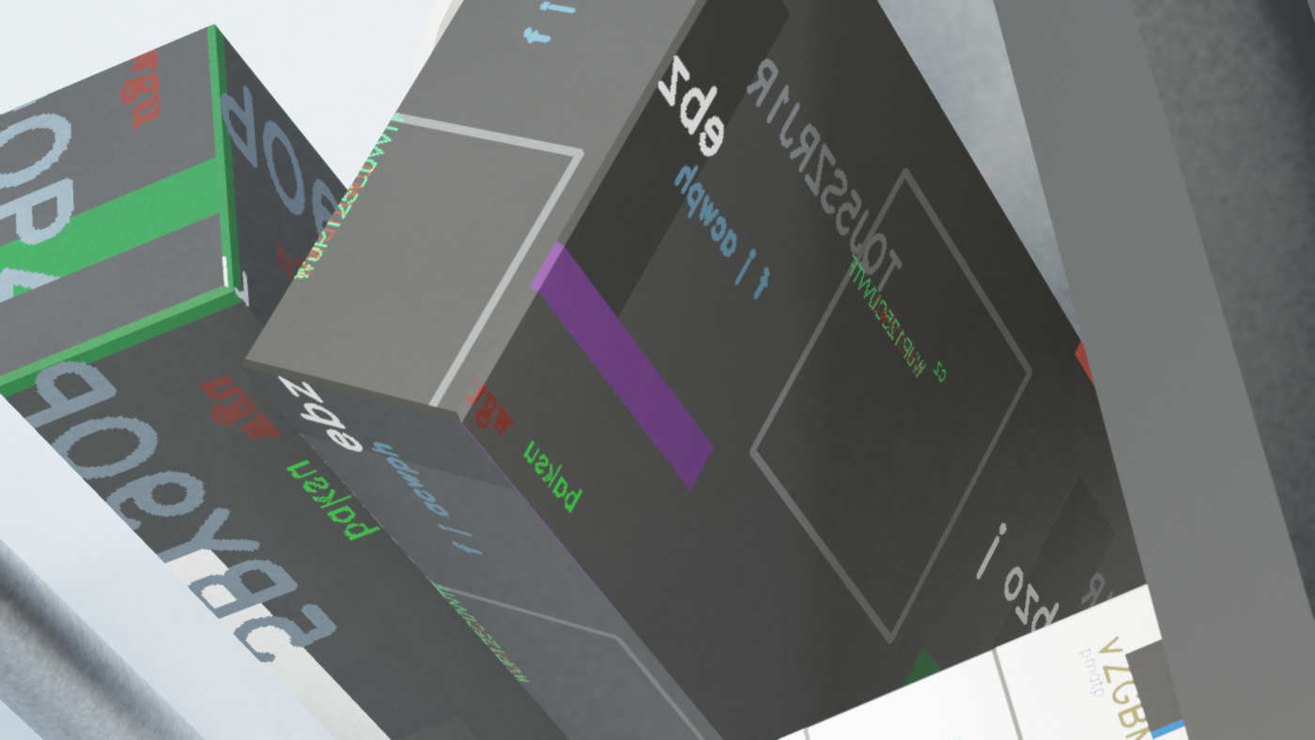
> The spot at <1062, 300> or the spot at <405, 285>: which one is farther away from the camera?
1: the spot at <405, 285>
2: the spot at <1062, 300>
2
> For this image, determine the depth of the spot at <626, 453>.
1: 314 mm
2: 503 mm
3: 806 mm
2
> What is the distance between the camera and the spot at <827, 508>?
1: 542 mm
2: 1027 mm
1
